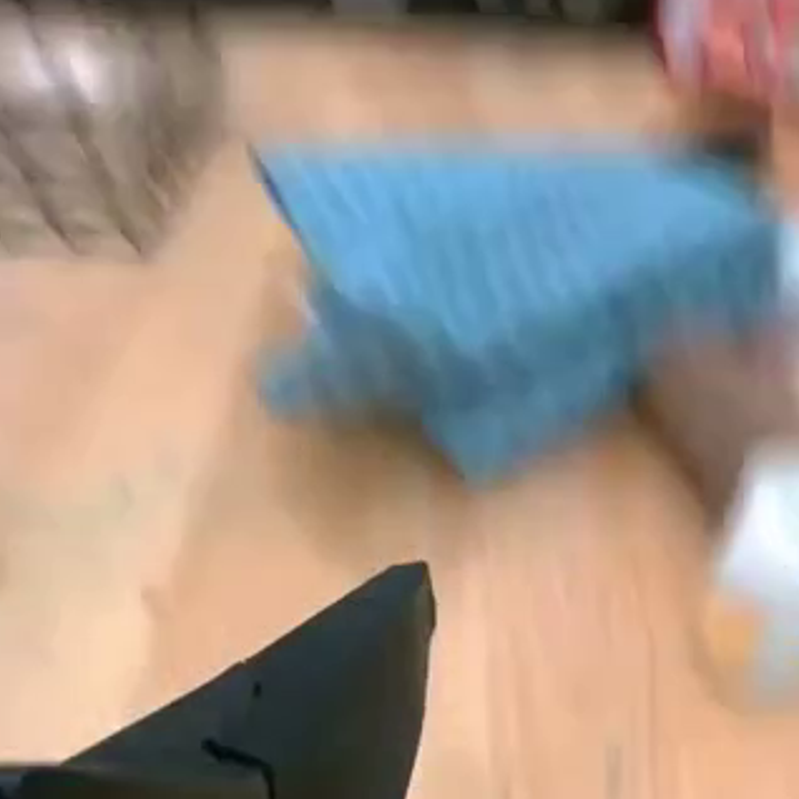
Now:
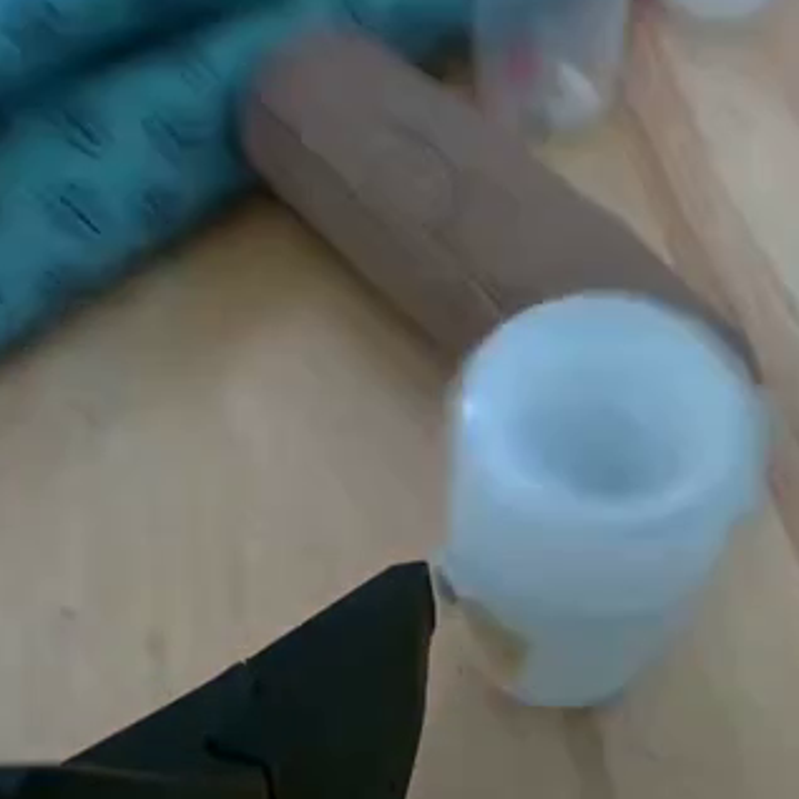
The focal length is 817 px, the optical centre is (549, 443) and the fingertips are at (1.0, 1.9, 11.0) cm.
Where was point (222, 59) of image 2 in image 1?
[641, 349]
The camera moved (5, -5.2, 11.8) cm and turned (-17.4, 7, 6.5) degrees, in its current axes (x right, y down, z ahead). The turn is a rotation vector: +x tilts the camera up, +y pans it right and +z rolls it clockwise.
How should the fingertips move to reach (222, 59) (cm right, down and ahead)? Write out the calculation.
In image 1: (641, 349)
Lens distortion: small
Without the rotation = (641, 349) rotated by (17.4, -7, -6.5) degrees = (517, 76)
Shift in x = 517 - 222 = 295 px
Pixels from centre = 517 - 549 = -32 px
Depth = (focal length · move right - pixels from centre · move ahead) / shift = (817 · 5 - (-32) · 11.8) / 295 = (4085 - (-377.6)) / 295 = 4462.6 / 295 = 15.1 cm
Right of the camera = (x - centre x) · depth / focal length = (222 - 549) · 15.1 / 817 = -6.0 cm
Down from the camera = (y - centre y) · depth / focal length = (59 - 443) · 15.1 / 817 = -7.1 cm
Offset = (right, down, depth) - fingertips = (-6.0, -7.1, 15.1) - (1.0, 1.9, 11.0) = (-7.0, -9.0, 4.1) cm
Between the fingers? no
